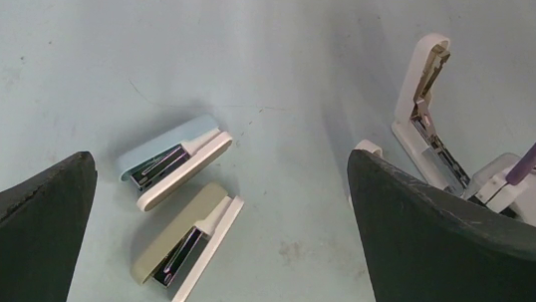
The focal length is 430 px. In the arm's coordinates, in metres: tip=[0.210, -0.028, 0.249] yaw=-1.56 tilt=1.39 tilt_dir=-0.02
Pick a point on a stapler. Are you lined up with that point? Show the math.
Stapler: at (161, 163)
Going straight down, the gripper lands at: (183, 262)
Error right in the image ≈ -0.023 m
Error up in the image ≈ 0.082 m
Image right, in the arm's axes = (cos(yaw), sin(yaw)) = (cos(-1.56), sin(-1.56)) = (0.011, -1.000)
Image up, in the arm's axes = (-sin(yaw), cos(yaw)) = (1.000, 0.011)
Move = error right × image right + error up × image up = -0.023 × (0.011, -1.000) + 0.082 × (1.000, 0.011) = (0.082, 0.024) m
Target = tip + move = (0.210, -0.028) + (0.082, 0.024) = (0.292, -0.004) m
Distance to move = √(0.082² + 0.024²) = 0.085 m
Lined up (within 0.02 m)? 0.085 ≥ 0.02, so no
